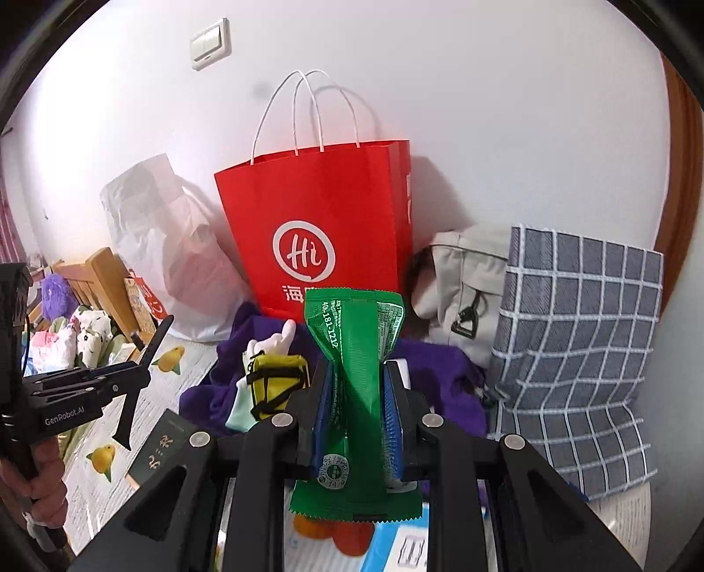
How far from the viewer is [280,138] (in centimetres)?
35.7

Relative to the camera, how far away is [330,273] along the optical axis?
13.07 inches

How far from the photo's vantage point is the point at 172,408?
1.069ft

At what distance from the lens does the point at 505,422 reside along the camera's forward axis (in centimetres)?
24.3

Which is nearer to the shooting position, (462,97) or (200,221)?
(462,97)

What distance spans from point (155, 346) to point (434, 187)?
0.39 m

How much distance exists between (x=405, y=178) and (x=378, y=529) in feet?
1.18

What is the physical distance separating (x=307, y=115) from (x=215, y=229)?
0.972 ft

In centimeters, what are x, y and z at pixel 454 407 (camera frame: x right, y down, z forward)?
(10.4, 11.6, 26.5)

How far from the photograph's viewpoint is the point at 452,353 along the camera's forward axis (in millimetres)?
323

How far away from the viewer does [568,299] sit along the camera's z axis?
0.21 metres

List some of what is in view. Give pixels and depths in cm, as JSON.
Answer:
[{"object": "red paper bag", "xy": [325, 211], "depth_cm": 28.4}, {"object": "dark green box", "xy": [162, 449], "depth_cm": 21.2}, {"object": "green snack packet", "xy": [354, 352], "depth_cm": 11.2}, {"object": "checked grey cushion", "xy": [577, 352], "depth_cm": 22.7}]

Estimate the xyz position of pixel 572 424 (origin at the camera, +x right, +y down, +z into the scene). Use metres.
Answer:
(0.267, 0.155, 0.231)

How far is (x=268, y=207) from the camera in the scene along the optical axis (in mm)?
299

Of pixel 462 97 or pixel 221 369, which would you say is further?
pixel 221 369

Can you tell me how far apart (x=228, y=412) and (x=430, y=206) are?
0.41 metres

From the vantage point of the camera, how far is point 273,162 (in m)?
0.26

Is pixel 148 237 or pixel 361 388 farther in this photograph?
pixel 148 237
